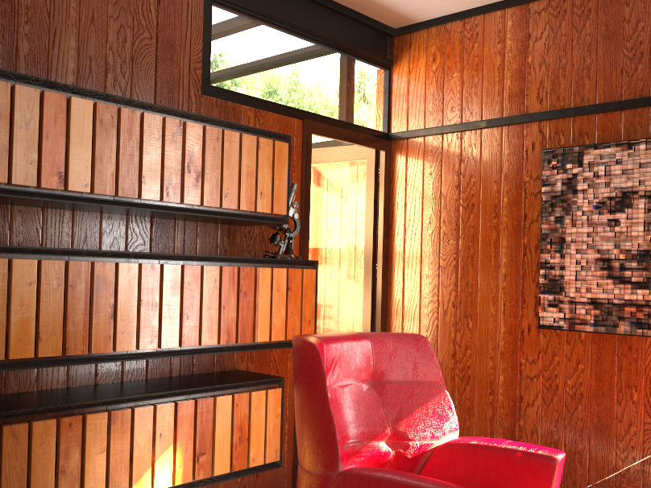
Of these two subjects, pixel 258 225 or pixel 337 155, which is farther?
pixel 337 155

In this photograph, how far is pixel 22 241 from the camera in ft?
8.27

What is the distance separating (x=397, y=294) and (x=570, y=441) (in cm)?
121

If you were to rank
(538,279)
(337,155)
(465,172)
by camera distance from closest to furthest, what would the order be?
(538,279) → (465,172) → (337,155)

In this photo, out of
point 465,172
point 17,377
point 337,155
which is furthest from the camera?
point 337,155

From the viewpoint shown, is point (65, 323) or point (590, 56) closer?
point (65, 323)

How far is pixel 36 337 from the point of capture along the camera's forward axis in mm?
2245

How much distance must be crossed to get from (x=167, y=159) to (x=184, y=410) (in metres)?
0.94

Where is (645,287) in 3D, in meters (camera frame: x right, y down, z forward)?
(1.40, 0.19, 3.17)

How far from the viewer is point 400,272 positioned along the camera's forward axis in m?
4.10

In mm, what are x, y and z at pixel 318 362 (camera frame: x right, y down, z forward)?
(-19, 322, 1930)

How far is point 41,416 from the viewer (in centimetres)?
227

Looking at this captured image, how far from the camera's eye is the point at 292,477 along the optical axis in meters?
3.55

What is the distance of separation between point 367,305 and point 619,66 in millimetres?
1801

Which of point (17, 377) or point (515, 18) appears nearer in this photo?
point (17, 377)

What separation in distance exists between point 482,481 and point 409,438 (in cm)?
25

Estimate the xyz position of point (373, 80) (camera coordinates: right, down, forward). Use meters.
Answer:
(0.27, -0.93, 4.11)

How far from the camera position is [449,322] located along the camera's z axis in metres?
3.86

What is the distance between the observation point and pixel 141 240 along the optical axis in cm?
290

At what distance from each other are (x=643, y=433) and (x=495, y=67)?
1.92 m

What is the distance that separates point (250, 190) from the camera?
293 centimetres

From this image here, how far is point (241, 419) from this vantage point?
2.87m

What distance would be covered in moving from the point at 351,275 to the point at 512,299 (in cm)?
100
